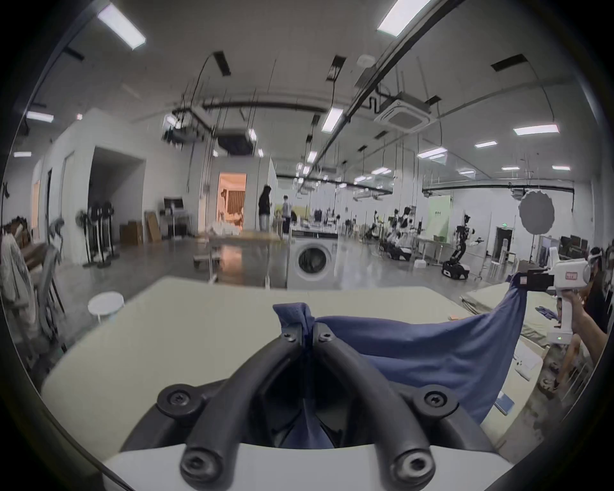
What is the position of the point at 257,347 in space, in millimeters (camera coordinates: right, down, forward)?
(-180, 370, 576)

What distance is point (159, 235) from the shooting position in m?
4.25

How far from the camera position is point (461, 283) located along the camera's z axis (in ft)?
9.93

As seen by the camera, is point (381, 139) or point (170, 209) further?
point (381, 139)

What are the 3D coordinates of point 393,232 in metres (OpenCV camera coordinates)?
(2.802, -0.427, 5.464)

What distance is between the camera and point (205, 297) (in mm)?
855

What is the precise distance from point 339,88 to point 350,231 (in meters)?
6.32

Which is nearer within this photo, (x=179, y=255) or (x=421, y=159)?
(x=179, y=255)

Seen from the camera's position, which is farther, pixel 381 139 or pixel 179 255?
pixel 381 139

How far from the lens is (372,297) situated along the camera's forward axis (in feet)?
3.54

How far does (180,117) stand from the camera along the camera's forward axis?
12.432 ft

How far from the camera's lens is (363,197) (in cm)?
867.9

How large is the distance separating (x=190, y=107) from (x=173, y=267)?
3.77m

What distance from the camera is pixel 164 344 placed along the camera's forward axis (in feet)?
1.49

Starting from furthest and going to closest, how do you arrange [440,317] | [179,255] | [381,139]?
[381,139] → [179,255] → [440,317]

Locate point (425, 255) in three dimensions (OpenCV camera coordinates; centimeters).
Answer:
(424.2, 34.5, 564.4)

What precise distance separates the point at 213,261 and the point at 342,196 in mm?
7046

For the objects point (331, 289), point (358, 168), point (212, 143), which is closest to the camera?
point (331, 289)

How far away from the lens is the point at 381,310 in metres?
0.90

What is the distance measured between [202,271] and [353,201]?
25.322 ft

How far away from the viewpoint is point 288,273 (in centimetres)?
220.7

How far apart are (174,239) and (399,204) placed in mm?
8257

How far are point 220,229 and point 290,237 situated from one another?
2.829 ft
